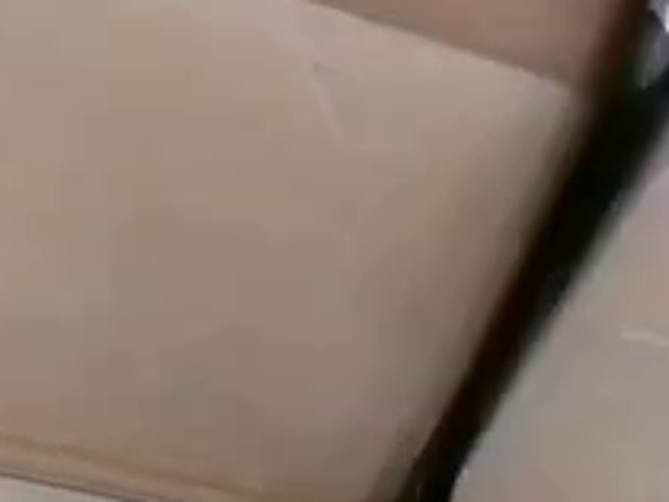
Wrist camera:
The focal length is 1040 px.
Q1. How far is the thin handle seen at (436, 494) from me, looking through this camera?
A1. 9.6cm

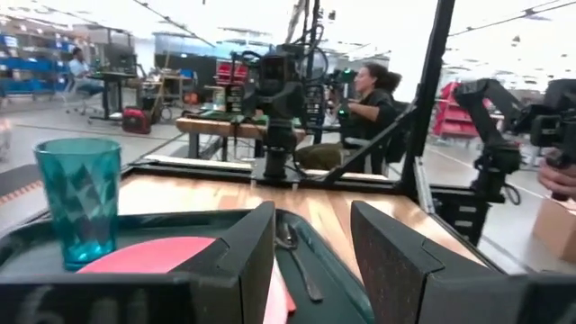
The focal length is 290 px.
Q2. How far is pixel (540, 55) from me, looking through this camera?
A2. 444.6cm

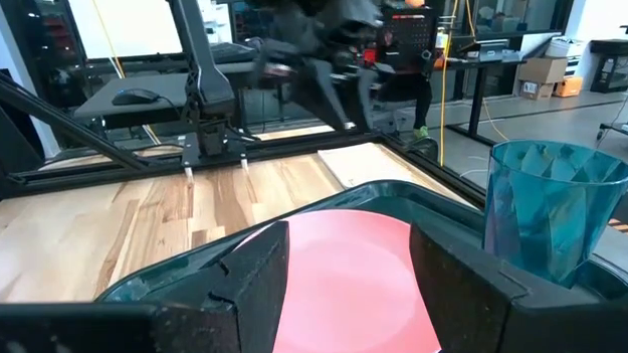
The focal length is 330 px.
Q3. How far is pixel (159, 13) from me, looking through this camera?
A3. 244.7cm

